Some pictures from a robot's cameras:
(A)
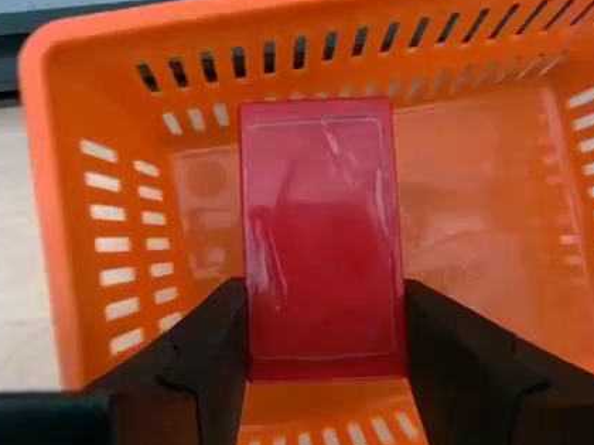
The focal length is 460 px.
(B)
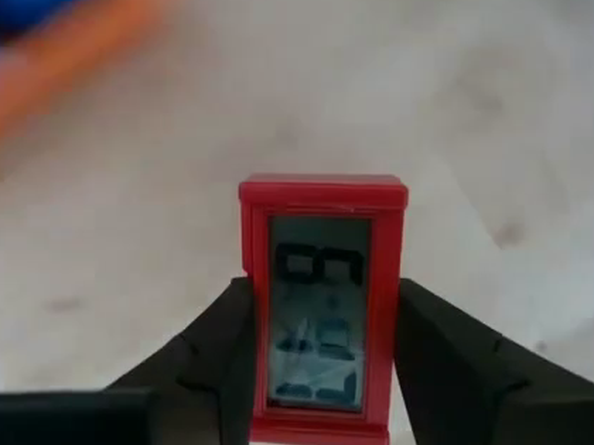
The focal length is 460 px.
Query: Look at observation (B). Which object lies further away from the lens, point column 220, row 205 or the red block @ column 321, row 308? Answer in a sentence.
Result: The more distant is point column 220, row 205.
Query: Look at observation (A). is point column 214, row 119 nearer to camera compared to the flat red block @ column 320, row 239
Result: No.
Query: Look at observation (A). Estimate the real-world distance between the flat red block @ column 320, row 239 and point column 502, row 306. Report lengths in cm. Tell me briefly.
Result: Around 8 centimetres.
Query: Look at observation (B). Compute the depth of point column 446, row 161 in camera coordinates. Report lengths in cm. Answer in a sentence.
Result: I'd estimate 18 centimetres.
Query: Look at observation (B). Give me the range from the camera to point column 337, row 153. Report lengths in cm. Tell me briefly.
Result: About 18 centimetres.
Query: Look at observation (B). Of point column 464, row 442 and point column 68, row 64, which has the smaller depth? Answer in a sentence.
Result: I'd say point column 464, row 442.
